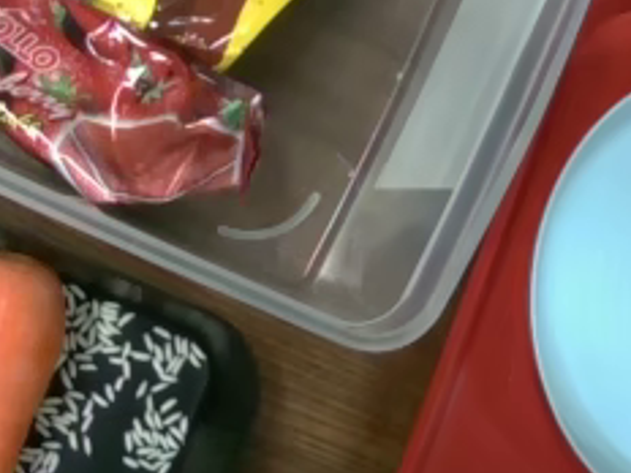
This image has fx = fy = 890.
From the surface at 431,44 to the surface at 107,362 it is 16.0cm.
The distance between the camera and the surface at 428,93 comes out to 30.3cm.
Along the camera's viewing axis, the surface at 431,44 is 32.3cm out.
Between the surface at 325,256 and the surface at 36,352, the one more in the foreground is the surface at 36,352.
The distance between the lens and the surface at 107,362 is 29.8cm.
The segment joining the surface at 428,93 and the surface at 36,352 has a length of 15.1cm.
By my estimate, the surface at 93,286 is 29.6cm from the camera.
